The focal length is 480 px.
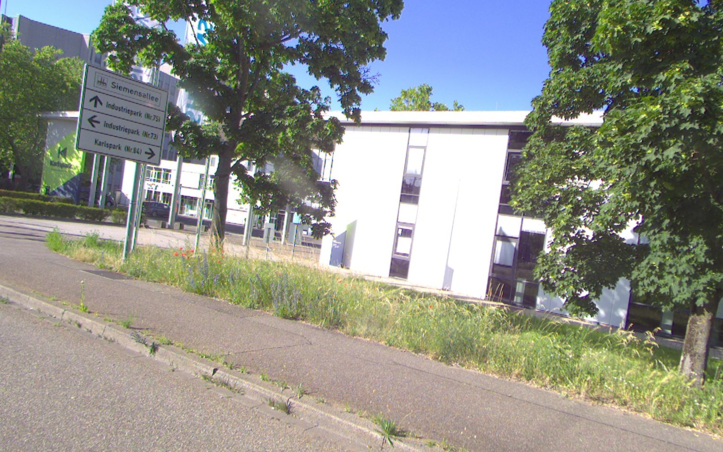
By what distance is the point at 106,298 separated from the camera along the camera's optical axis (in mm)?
7786

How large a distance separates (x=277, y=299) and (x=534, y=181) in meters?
5.30

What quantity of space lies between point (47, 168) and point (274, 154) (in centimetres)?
4308

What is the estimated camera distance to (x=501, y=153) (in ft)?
71.5

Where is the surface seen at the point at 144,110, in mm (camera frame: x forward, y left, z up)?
(11901, 5069, 2597)

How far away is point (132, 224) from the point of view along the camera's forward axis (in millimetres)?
35526

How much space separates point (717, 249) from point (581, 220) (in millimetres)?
2103

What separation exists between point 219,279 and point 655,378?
10.2 meters

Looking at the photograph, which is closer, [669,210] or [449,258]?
[669,210]

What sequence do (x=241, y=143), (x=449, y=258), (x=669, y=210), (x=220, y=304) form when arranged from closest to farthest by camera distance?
(x=669, y=210) < (x=220, y=304) < (x=241, y=143) < (x=449, y=258)

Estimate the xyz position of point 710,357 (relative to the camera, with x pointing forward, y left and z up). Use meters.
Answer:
(7.44, -5.79, -2.11)

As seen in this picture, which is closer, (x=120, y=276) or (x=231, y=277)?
(x=231, y=277)

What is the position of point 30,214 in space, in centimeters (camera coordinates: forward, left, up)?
(2967, 1906, 61)

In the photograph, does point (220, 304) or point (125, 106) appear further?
point (125, 106)

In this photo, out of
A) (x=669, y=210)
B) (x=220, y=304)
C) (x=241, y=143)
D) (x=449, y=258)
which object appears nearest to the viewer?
(x=669, y=210)

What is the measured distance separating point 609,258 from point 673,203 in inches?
143

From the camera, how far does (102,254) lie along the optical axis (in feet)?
47.4

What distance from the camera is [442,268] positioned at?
23080 mm

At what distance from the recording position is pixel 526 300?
20.5 m

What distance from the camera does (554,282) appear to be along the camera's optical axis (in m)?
8.94

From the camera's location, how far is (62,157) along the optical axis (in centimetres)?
4827

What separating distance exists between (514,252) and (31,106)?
46934mm

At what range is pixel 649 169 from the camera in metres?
5.42
